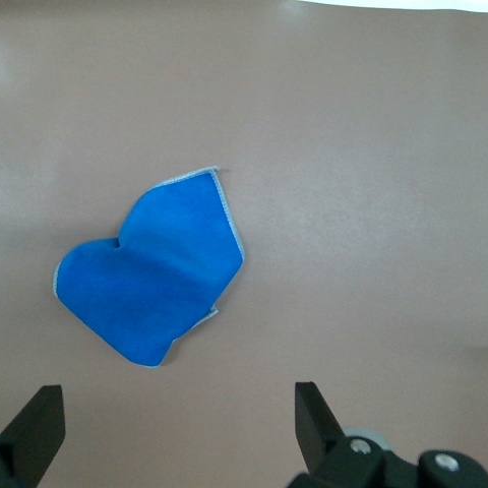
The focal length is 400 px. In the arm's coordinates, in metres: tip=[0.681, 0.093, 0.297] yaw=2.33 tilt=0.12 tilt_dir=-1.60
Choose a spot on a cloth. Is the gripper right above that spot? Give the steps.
Cloth: at (155, 276)
Going straight down, the gripper lands at: (216, 290)
Error right in the picture ≈ -0.068 m
Error up in the picture ≈ 0.018 m
Picture right, in the arm's axes = (cos(yaw), sin(yaw)) = (cos(2.33), sin(2.33)) = (-0.688, 0.725)
Picture up, in the arm's axes = (-sin(yaw), cos(yaw)) = (-0.725, -0.688)
Move = error right × picture right + error up × picture up = -0.068 × (-0.688, 0.725) + 0.018 × (-0.725, -0.688) = (0.034, -0.062) m
New position = tip + move = (0.681, 0.093) + (0.034, -0.062) = (0.715, 0.031) m
Length of the move = √(0.034² + (-0.062)²) = 0.071 m
Lined up (within 0.02 m)? 0.071 ≥ 0.02, so no
